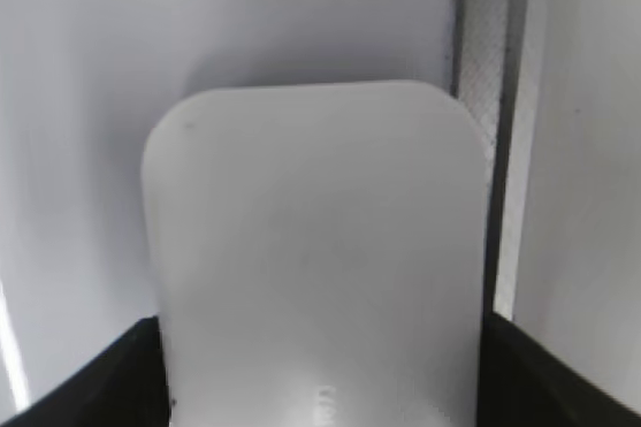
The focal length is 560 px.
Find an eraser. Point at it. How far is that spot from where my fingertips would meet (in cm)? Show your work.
Where the fingertips would meet: pixel (315, 354), depth ≈ 12.1 cm
Eraser: pixel (319, 268), depth ≈ 10.3 cm
Forward = object depth − fingertip depth = 10.3 − 12.1 = -1.8 cm
Right of the fingertips ≈ 0.1 cm
Down from the fingertips ≈ -1.9 cm
Distance = √(forward² + right² + down²) = √((-1.8)² + 0.1² + (-1.9)²) = 2.6 cm
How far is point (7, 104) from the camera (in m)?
0.133
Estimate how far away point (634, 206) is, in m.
0.146
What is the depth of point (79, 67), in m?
0.130
